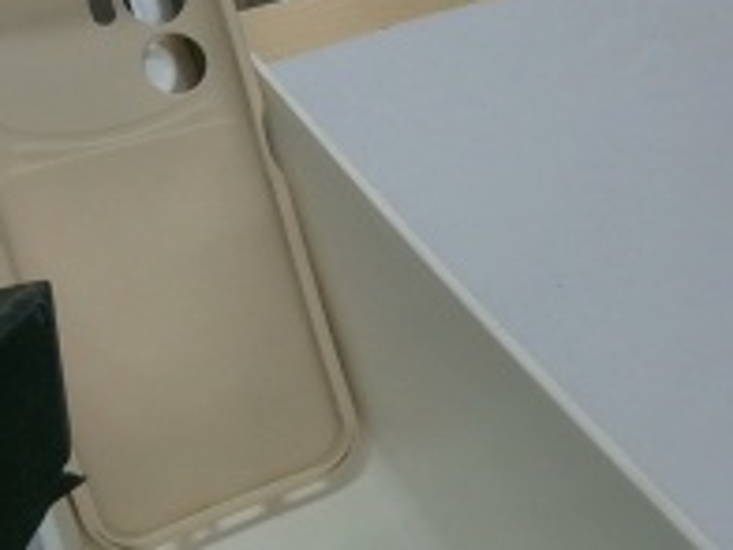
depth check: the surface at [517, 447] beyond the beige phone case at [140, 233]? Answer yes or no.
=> no
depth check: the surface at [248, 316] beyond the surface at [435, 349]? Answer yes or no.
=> yes
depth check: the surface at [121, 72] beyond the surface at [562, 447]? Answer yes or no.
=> yes
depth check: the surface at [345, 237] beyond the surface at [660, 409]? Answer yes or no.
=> no
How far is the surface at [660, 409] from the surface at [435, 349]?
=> 11.6 cm
